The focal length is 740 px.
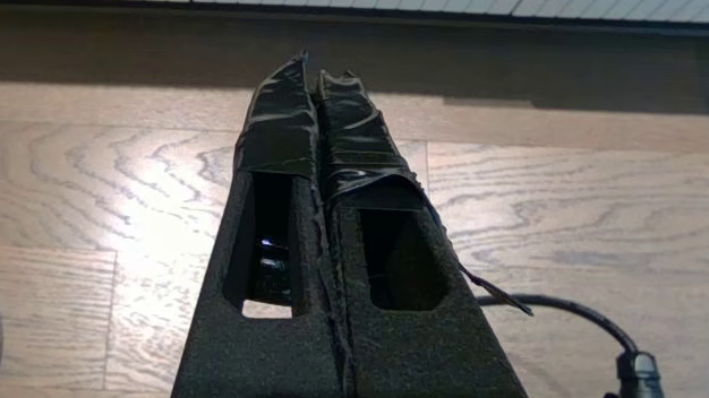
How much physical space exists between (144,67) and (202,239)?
200 mm

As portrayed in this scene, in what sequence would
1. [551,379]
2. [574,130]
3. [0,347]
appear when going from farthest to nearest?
[574,130] > [551,379] > [0,347]

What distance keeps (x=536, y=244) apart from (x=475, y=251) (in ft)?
0.208

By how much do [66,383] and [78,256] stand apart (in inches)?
4.72

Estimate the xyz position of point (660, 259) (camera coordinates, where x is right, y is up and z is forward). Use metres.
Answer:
(0.305, -0.058, 0.811)

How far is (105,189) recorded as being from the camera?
2.386 ft

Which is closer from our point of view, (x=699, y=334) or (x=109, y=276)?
(x=109, y=276)

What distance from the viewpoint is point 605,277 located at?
79.7 cm

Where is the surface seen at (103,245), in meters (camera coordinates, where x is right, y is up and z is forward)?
(-0.248, -0.047, 0.711)

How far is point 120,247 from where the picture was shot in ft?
2.346

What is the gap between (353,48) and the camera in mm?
821

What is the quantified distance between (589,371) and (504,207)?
17.4cm

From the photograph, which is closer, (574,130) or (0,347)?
(0,347)

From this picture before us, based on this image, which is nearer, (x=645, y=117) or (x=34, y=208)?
(x=34, y=208)

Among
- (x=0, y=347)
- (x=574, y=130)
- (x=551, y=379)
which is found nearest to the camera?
(x=0, y=347)

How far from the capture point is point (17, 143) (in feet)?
2.364

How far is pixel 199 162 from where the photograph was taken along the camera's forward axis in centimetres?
75.4

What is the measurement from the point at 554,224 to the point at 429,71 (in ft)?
0.675

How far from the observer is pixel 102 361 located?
683 millimetres

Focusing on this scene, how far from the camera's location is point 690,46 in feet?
2.909

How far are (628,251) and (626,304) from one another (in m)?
0.054

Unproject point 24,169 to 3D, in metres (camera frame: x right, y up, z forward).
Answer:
(-0.336, 0.029, 0.715)

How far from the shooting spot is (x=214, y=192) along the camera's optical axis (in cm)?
75.0
